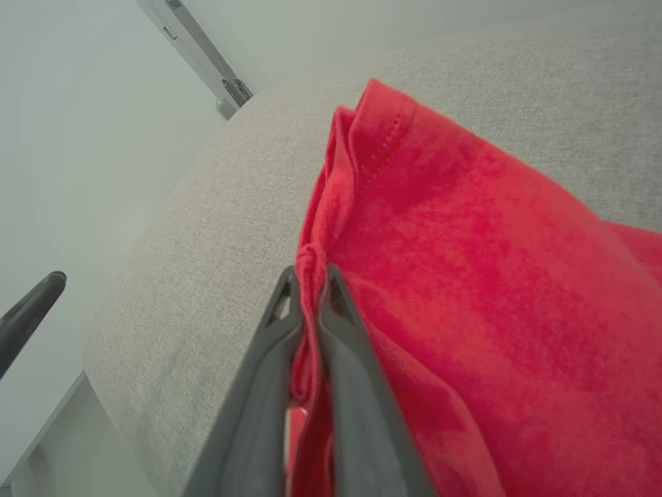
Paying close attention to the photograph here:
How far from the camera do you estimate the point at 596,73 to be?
0.240 m

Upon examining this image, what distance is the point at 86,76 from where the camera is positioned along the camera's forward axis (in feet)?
2.239

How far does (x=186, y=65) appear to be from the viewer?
0.962 metres

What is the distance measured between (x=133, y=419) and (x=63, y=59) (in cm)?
76.3

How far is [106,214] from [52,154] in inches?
6.95

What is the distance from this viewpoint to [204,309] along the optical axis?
0.288 metres

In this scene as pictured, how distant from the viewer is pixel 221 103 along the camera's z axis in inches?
41.23

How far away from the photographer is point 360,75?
0.407 meters

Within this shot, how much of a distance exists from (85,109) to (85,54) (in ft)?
0.372

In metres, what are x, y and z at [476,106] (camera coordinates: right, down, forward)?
(0.112, -0.110, 0.272)

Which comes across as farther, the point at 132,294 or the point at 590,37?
the point at 132,294

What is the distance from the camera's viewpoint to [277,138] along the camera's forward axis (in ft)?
1.314

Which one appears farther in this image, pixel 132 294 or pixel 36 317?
pixel 132 294

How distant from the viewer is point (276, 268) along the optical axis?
10.57 inches

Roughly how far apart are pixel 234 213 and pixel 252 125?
0.599 ft

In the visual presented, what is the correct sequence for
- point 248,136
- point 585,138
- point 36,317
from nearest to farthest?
point 36,317 → point 585,138 → point 248,136

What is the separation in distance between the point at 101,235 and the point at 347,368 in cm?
92.3

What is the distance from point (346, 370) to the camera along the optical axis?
0.070 metres

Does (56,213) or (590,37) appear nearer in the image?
(590,37)

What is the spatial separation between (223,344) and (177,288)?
0.103 m

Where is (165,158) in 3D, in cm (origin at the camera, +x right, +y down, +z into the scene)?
(-45.3, -24.8, 89.2)

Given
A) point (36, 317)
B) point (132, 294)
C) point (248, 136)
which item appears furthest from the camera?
point (248, 136)

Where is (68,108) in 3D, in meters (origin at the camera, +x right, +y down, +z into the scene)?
(-0.565, -0.304, 0.672)
